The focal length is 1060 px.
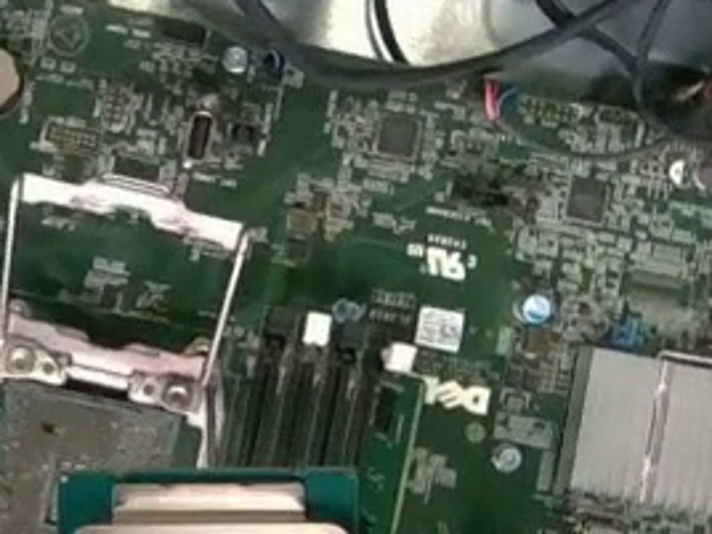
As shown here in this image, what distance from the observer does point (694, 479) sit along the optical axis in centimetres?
32.1

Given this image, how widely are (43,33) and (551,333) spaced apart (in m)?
0.174

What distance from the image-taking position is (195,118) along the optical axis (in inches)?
11.75

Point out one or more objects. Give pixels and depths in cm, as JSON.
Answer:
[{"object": "green board", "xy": [426, 174], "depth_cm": 32.0}]

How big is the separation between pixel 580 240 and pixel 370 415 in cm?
8.1

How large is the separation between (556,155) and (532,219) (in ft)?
0.067

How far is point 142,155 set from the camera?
1.002 feet

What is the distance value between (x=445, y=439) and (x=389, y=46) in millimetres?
117

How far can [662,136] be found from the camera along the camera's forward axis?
33.1cm

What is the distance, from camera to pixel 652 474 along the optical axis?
31.9 centimetres

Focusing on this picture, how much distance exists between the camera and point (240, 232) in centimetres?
30.8

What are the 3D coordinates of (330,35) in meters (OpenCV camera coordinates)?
(-0.008, -0.072, 0.329)

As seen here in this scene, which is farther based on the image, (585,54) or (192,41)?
(585,54)

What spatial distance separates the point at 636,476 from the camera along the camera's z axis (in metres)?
0.317

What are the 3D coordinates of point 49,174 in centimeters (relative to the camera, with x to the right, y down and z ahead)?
(-9.0, -2.7, 30.0)

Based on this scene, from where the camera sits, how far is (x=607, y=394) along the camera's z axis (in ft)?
1.035

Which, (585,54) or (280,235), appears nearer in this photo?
(280,235)

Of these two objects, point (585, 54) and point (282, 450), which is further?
point (585, 54)
